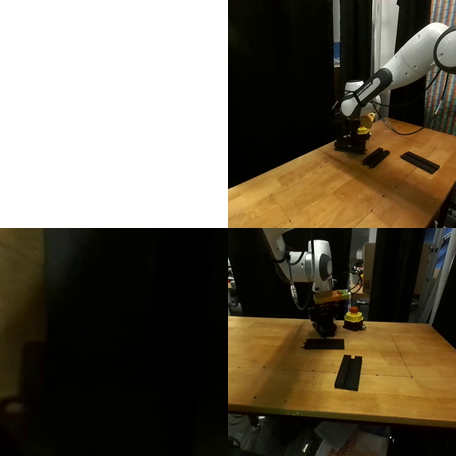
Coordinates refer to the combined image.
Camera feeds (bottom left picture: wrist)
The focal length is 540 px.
the surface at (4, 405) z-depth (centimeters): 12.2
depth margin the surface at (10, 332) over the matte-black bar at pixel (192, 252) (centimeters): 4.6
viewer distance to the surface at (35, 323) (centimeters): 18.0
the surface at (42, 254) observed depth (centimeters): 16.9
the matte-black bar at pixel (192, 252)–the surface at (10, 332) distance (centimeters): 7.4
depth at the surface at (2, 358) (centimeters): 18.6
